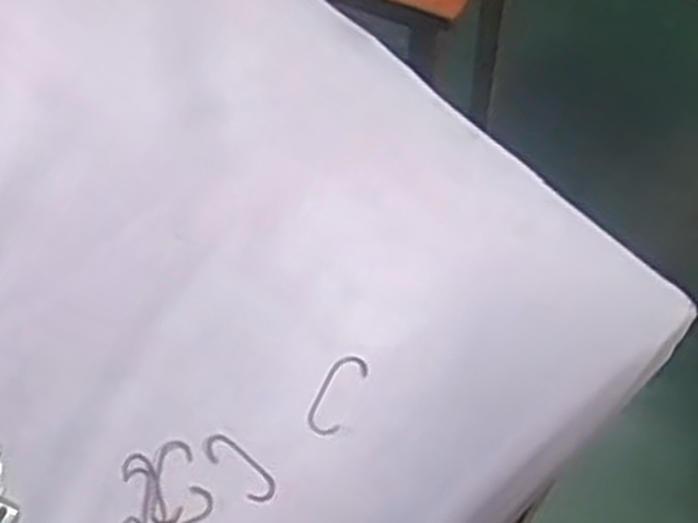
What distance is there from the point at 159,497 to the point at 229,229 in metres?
0.161

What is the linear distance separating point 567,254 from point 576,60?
3.474 feet

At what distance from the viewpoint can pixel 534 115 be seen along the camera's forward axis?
163.0 cm

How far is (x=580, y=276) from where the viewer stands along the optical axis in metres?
0.554

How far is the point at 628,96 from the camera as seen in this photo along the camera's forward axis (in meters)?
1.567

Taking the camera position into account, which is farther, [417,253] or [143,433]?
[417,253]

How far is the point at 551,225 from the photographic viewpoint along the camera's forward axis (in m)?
0.567

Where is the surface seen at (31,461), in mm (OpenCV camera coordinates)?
(-155, 98, 487)

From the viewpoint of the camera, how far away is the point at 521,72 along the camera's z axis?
5.173ft

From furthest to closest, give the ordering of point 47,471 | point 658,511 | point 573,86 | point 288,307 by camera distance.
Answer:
point 573,86, point 658,511, point 288,307, point 47,471

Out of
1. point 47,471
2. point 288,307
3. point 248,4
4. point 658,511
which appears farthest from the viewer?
point 658,511

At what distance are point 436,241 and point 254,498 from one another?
178 millimetres

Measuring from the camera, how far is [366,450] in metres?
0.498

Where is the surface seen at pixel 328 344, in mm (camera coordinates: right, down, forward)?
(-11, 44, 525)

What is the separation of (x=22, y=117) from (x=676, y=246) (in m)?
1.300

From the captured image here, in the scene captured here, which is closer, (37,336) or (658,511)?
(37,336)

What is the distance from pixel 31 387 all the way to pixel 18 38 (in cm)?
24.1

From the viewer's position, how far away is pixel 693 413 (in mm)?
1355

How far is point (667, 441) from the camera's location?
133.3cm

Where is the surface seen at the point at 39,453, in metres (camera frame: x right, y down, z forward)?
(-0.152, 0.095, 0.490)

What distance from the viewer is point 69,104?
0.610 m

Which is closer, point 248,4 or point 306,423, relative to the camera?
point 306,423

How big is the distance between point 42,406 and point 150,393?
54 millimetres
